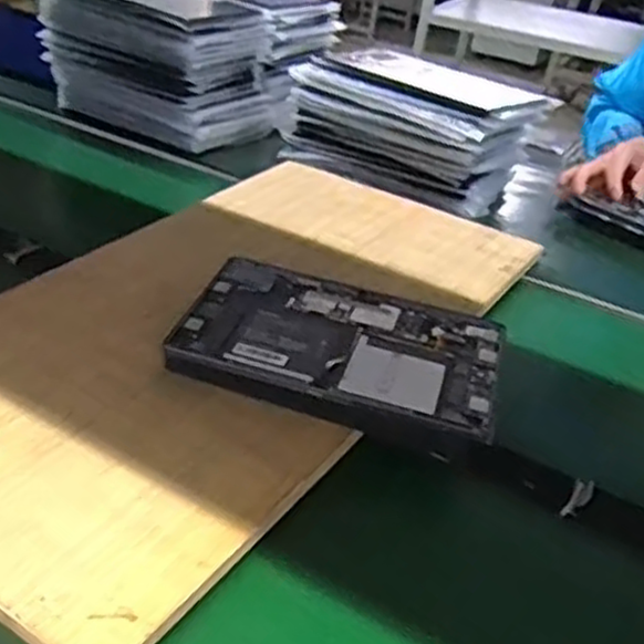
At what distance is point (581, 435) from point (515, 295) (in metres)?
0.16

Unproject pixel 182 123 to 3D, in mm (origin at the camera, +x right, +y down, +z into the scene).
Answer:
(-190, -257, 1069)

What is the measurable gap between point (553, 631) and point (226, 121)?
766mm

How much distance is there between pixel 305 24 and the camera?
118.7 centimetres

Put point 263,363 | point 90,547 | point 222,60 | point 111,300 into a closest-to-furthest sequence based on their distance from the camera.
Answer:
point 90,547, point 263,363, point 111,300, point 222,60

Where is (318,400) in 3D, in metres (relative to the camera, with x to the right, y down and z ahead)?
(-0.005, 0.060, 0.592)

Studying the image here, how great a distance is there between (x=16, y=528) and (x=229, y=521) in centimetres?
13.6

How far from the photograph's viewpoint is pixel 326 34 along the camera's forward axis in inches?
48.78

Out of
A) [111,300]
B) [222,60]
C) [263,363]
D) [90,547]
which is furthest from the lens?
[222,60]

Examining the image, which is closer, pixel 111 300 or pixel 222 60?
pixel 111 300

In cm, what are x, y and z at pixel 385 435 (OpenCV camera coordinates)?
(4.4, 8.5, 58.1)

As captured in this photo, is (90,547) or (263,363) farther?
(263,363)

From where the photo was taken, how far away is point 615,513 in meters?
0.62

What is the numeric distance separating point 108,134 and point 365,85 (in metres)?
0.40

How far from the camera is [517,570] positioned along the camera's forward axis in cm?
63.4

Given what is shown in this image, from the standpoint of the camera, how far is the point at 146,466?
1.729 ft

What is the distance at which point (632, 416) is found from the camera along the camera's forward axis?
85.4 cm

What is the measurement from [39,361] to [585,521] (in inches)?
17.35

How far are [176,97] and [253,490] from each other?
697 millimetres

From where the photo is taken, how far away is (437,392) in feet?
2.01

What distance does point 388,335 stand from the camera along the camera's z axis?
0.68 meters

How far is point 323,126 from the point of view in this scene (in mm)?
1056

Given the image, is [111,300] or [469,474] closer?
[469,474]
